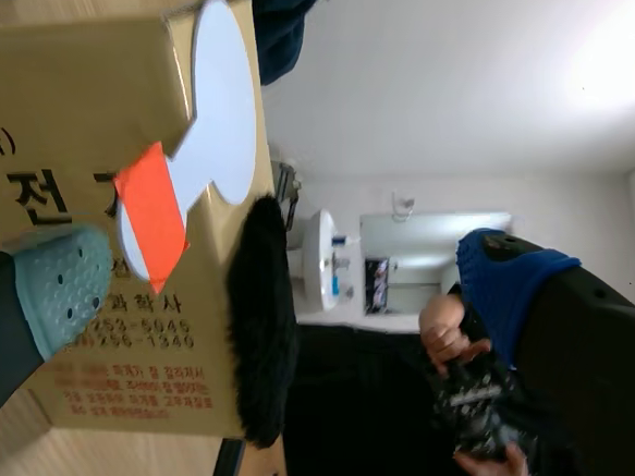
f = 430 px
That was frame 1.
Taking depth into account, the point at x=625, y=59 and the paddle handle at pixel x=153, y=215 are 1.780 m apart.
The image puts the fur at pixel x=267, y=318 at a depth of 0.172 m.
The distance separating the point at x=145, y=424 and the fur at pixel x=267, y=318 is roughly 0.080 m.
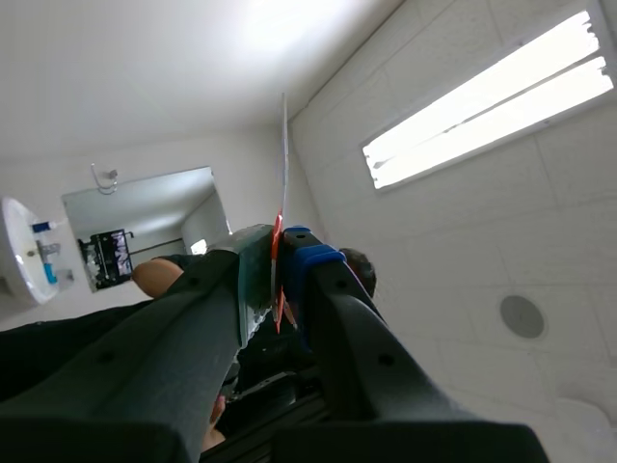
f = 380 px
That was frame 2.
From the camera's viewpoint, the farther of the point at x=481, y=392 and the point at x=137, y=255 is the point at x=137, y=255.
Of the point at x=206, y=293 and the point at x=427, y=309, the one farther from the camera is the point at x=427, y=309.
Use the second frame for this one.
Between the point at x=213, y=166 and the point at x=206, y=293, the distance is 2.612 m.
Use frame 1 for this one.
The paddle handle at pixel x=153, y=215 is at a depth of 0.094 m.
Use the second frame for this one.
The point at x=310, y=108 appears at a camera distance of 2.453 m.
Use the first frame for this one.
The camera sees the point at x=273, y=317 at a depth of 0.180 m.
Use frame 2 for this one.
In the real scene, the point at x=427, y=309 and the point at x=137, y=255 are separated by 2.010 m, point to point.
